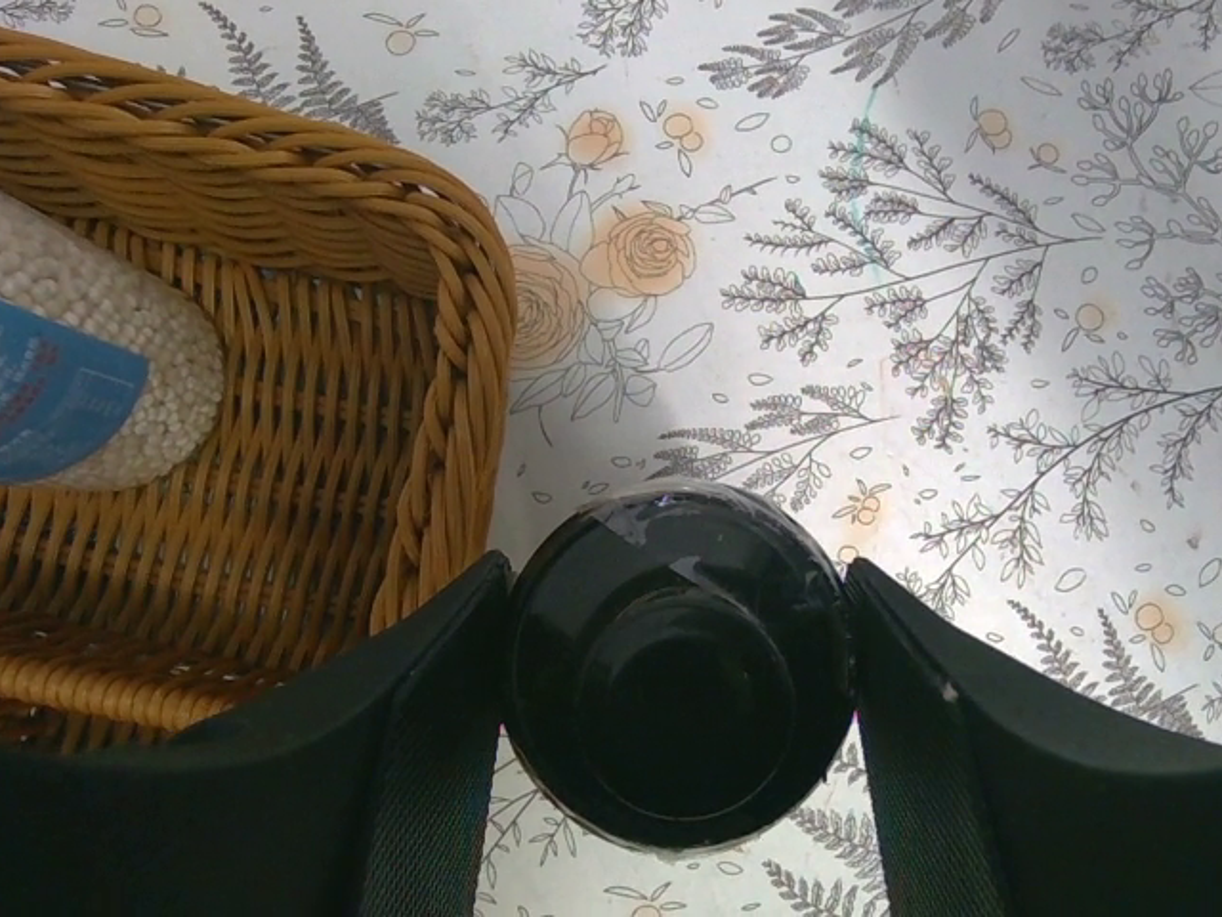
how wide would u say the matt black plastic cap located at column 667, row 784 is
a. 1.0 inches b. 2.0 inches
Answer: b
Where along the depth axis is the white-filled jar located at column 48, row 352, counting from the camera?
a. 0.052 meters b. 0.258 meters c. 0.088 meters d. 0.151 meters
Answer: d
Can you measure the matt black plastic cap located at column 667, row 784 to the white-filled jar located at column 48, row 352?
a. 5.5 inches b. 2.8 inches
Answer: a
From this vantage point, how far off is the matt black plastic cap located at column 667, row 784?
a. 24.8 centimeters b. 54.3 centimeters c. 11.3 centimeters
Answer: c
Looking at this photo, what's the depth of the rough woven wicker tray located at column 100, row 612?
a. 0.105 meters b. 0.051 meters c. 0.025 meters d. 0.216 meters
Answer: d
